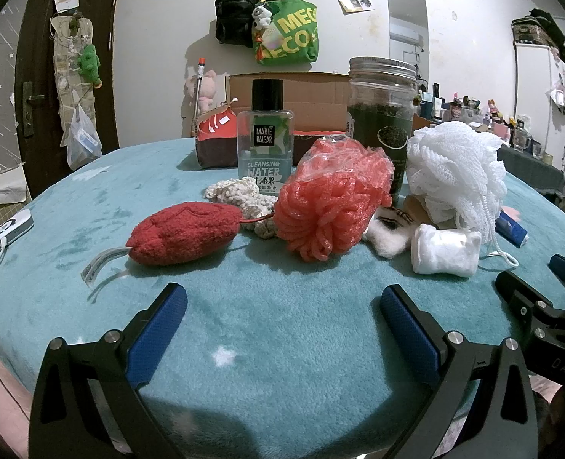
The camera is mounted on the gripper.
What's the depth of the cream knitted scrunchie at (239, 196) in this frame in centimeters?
approx. 15.6cm

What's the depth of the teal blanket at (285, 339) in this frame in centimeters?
approx. 9.2cm

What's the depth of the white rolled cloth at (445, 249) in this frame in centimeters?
approx. 11.2cm

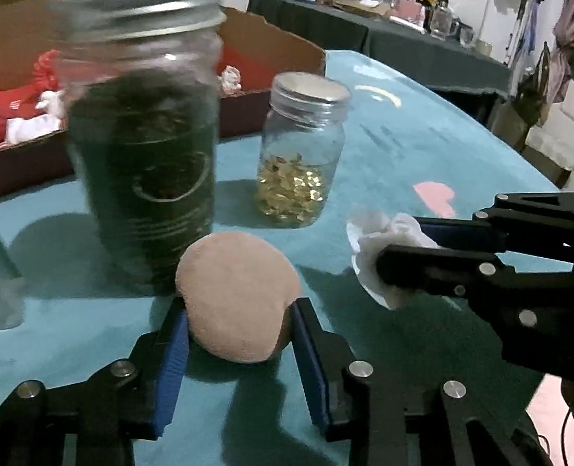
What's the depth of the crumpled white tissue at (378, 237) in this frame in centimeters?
approx. 13.7cm

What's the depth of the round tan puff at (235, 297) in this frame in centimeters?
approx. 11.3cm

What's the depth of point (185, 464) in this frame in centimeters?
approx. 9.1cm

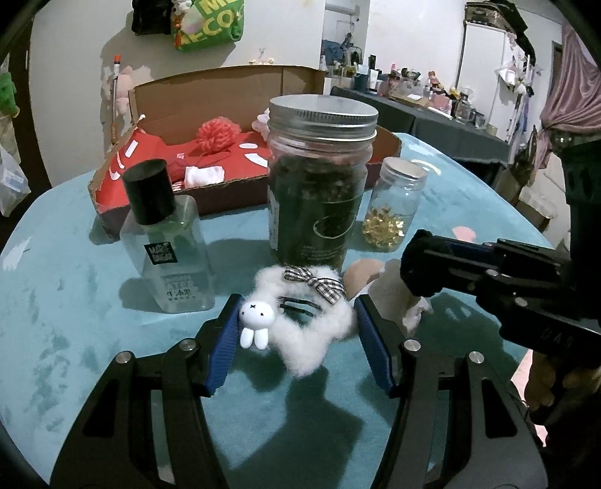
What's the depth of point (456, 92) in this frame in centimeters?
approx. 118.1cm

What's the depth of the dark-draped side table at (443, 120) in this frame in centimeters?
approx. 82.2cm

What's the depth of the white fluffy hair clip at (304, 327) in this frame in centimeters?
approx. 10.4cm

